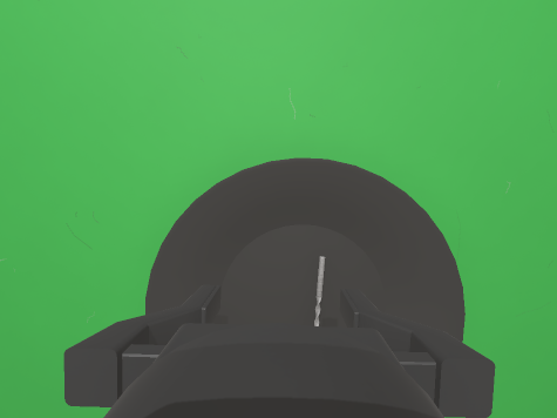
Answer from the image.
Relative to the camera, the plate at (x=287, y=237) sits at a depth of 200 mm.
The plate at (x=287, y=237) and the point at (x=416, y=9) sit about 184 mm from each other.
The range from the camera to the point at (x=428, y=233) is 180 mm.
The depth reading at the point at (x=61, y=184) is 205 mm.
